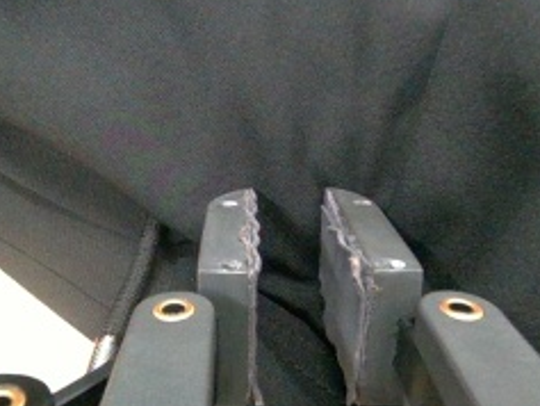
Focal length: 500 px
From the spot at pixel (329, 19), how far is the spot at pixel (367, 258), in inches?
2.5 inches
How far from the camera would you say the spot at pixel (329, 19) is, in inches?
4.6 inches
hey which is further back, the spot at pixel (69, 128) or the spot at pixel (367, 258)
The spot at pixel (69, 128)
From this vantage point, how far off is the spot at pixel (46, 265), in inches?
5.3 inches
Work out how far the spot at pixel (525, 379) is from the camera's viewpoint. Answer in inches.
2.3 inches
What's the z-distance of the spot at pixel (103, 49) from the camera, in inches?
5.5 inches
How far does the spot at pixel (504, 263) lie from the point of view of this shot, in inches?
3.9 inches
